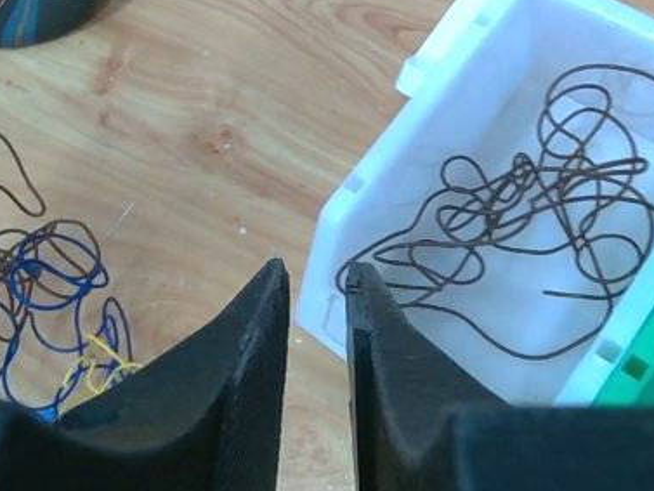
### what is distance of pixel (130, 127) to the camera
424 millimetres

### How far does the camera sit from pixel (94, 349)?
384 millimetres

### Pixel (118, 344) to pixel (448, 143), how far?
192 millimetres

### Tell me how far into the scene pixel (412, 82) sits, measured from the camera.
361 millimetres

